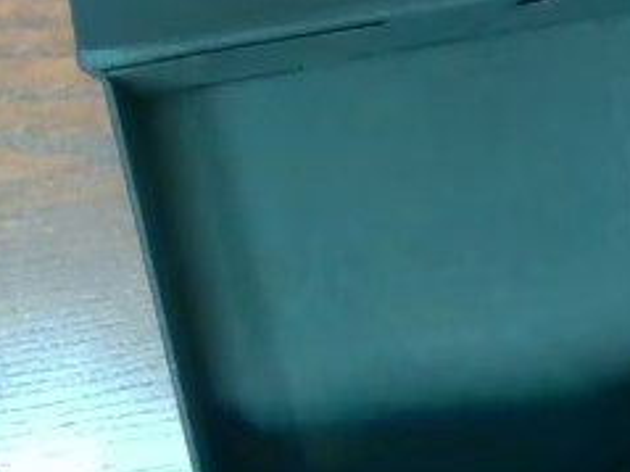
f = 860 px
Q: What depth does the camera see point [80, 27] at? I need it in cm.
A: Around 22.3 cm.
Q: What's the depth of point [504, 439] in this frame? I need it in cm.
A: Around 32.6 cm.
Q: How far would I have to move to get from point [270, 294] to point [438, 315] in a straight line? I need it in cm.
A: Around 6.3 cm.
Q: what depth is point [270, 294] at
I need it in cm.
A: Around 31.3 cm.
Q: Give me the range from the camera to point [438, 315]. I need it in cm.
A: Around 31.9 cm.
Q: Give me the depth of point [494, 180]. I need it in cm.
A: Around 31.7 cm.
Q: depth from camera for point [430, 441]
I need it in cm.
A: Around 32.3 cm.
